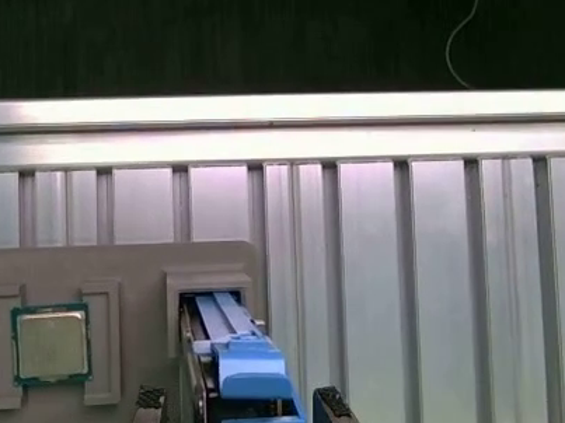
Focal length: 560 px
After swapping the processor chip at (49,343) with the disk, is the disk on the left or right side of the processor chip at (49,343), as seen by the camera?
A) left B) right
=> A
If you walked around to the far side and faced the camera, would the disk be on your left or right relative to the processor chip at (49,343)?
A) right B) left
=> B
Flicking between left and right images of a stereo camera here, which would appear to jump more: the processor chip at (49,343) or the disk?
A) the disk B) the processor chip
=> A
